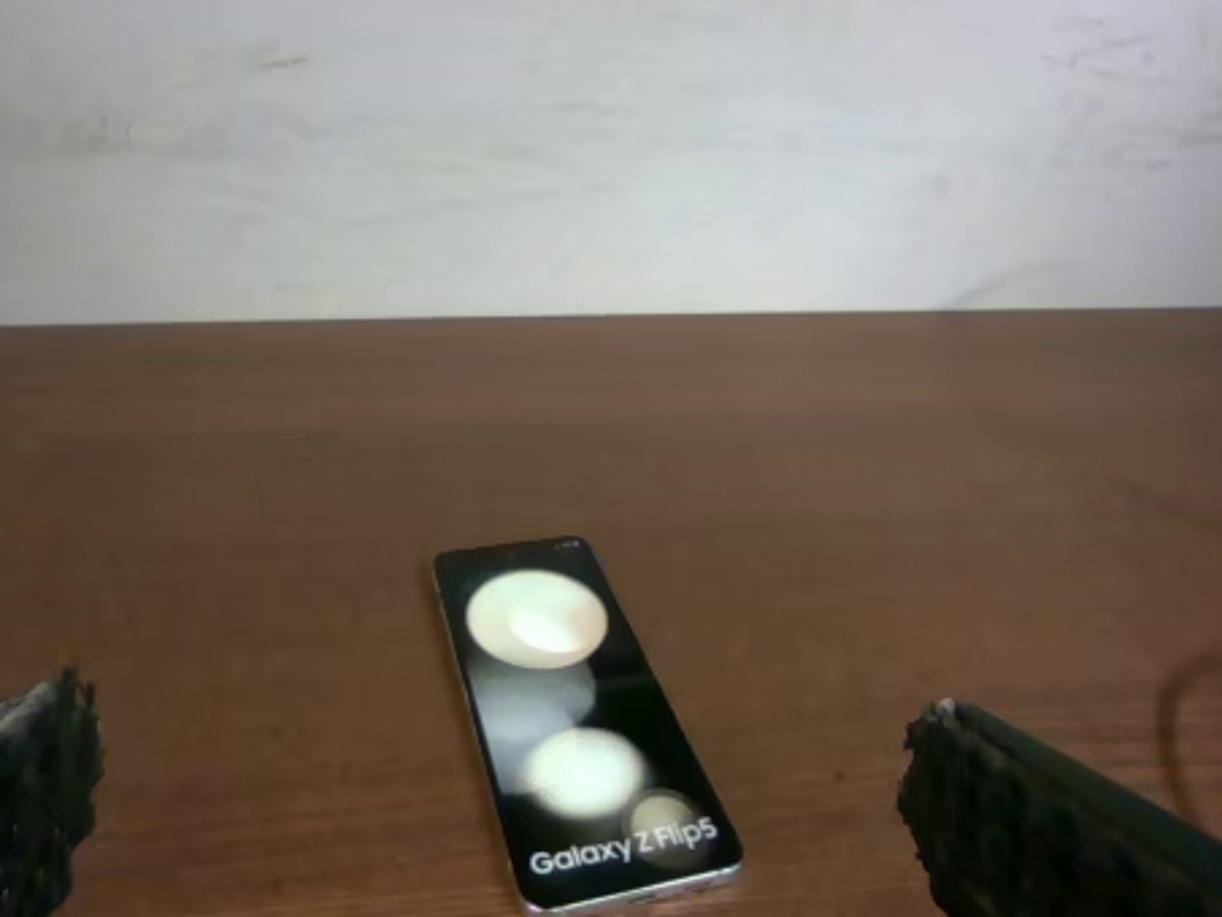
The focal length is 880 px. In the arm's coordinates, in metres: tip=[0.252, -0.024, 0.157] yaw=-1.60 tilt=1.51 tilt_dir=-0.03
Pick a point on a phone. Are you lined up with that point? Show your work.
Phone: at (617, 834)
Going straight down, the gripper lands: below the picture
Error right in the picture ≈ 0.035 m
Error up in the picture ≈ 0.109 m
Picture right, in the arm's axes = (cos(yaw), sin(yaw)) = (cos(-1.60), sin(-1.60)) = (-0.029, -1.000)
Picture up, in the arm's axes = (-sin(yaw), cos(yaw)) = (1.000, -0.029)
Move = error right · picture right + error up · picture up = 0.035 · (-0.029, -1.000) + 0.109 · (1.000, -0.029) = (0.108, -0.038) m
New position = tip + move = (0.252, -0.024) + (0.108, -0.038) = (0.360, -0.062) m
Length of the move = √(0.108² + (-0.038)²) = 0.114 m
Lined up (within 0.02 m)? 0.114 ≥ 0.02, so no
